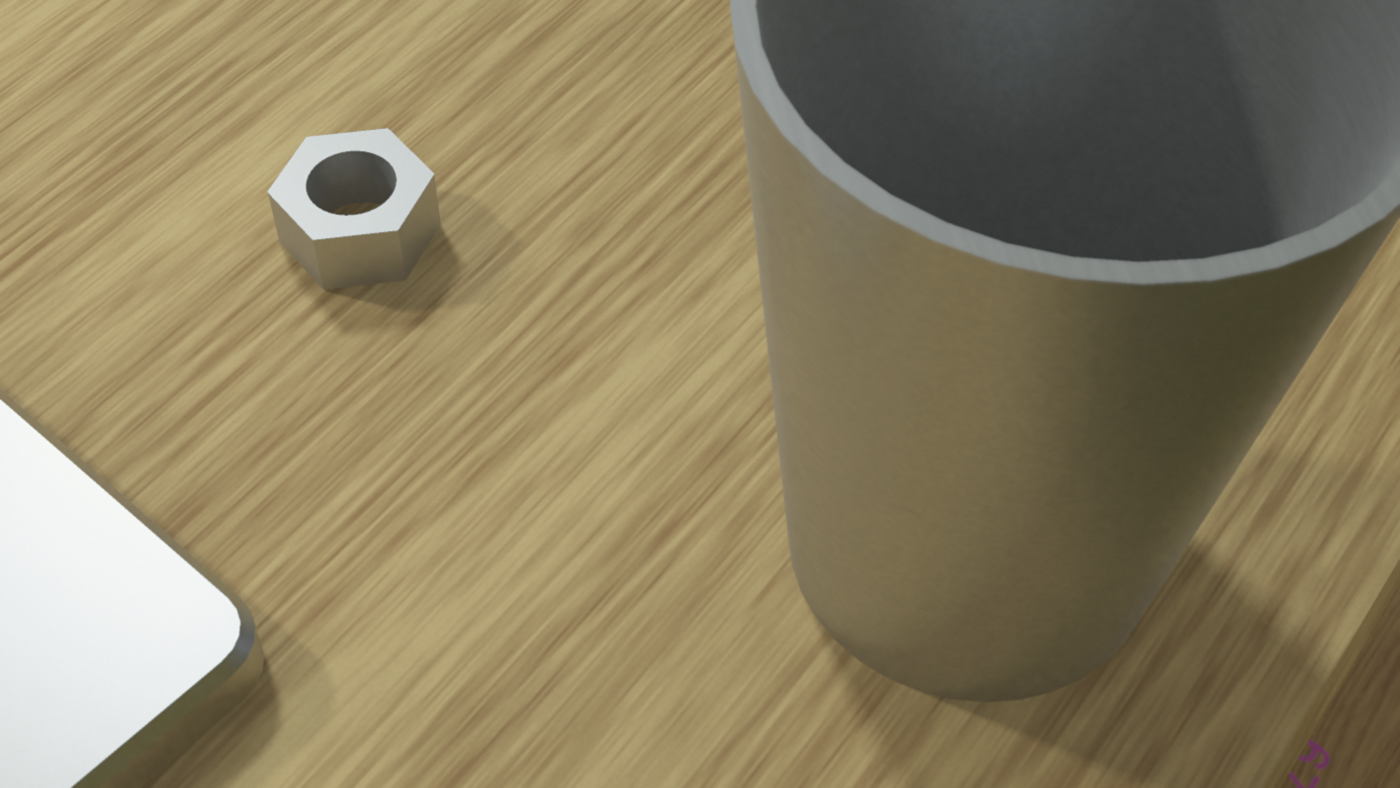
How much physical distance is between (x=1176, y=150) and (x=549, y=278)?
120 millimetres

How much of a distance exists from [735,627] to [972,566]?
57 millimetres

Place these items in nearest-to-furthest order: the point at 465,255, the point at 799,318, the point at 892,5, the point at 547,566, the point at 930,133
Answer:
1. the point at 799,318
2. the point at 892,5
3. the point at 930,133
4. the point at 547,566
5. the point at 465,255

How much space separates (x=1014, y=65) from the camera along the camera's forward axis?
10.86 inches

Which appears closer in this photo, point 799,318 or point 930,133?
point 799,318

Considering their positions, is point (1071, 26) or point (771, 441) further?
point (771, 441)

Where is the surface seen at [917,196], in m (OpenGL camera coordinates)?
(0.033, 0.030, -0.290)

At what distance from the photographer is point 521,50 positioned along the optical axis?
0.38 metres

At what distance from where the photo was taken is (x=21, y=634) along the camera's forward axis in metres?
0.28

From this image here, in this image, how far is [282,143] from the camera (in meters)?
0.36

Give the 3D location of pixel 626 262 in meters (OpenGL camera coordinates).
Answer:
(-0.013, 0.024, -0.348)

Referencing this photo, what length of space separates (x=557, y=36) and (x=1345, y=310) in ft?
0.53

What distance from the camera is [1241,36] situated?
0.26m

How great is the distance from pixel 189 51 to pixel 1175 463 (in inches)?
9.09

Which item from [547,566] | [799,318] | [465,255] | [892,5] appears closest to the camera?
[799,318]

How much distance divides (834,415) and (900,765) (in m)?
0.07

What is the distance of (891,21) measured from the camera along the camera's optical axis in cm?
26.4

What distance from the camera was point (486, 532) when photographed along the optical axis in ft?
1.02

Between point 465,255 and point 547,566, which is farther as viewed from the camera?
point 465,255

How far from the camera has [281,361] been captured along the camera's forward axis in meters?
0.33

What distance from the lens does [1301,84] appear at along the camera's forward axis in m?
0.25

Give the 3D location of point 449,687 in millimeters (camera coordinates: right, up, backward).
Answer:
(-39, -45, -293)

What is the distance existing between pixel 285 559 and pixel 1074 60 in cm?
14.6
